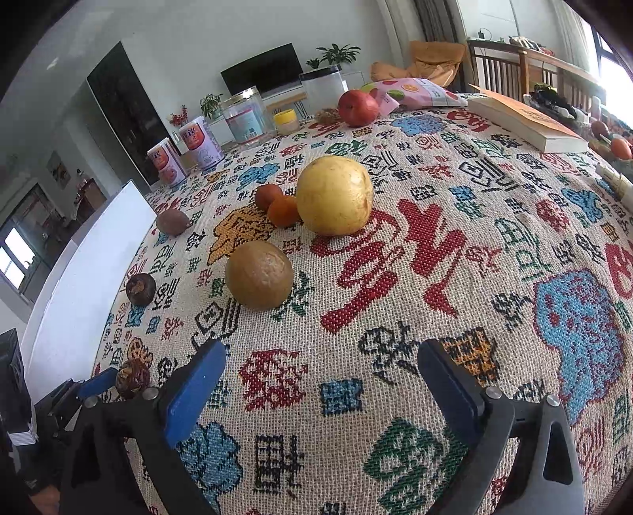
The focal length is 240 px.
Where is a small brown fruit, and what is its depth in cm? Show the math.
Location: (258, 272)
Opposite edges: (229, 258), (289, 293)
Size in pixels = √((289 − 229)² + (293 − 258)²) = 69 px
True size ≈ 4.7 cm
Depth = focal length × true size ÷ size in pixels = 240 × 4.7 ÷ 69 = 16.3 cm
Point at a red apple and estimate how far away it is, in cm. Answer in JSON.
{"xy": [357, 106], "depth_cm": 31.8}
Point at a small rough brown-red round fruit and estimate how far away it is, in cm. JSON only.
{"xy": [267, 193], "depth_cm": 24.2}
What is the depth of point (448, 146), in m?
0.246
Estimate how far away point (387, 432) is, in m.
0.099
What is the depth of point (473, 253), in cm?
14.9
